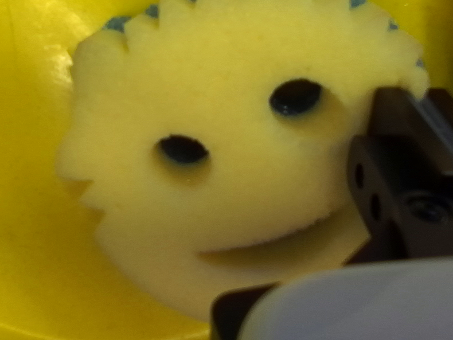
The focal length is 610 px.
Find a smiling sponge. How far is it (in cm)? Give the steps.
Location: (228, 81)
Edges: (88, 205), (421, 51)
Apparent size = sqrt((421 - 88)^2 + (205 - 51)^2) = 367 px
Actual size ≈ 9.8 cm
Depth = focal length * actual size / apparent size = 610 * 9.8 / 367 = 16.3 cm
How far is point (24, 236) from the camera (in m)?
0.225
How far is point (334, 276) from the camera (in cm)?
7.8
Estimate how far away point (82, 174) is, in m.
0.172
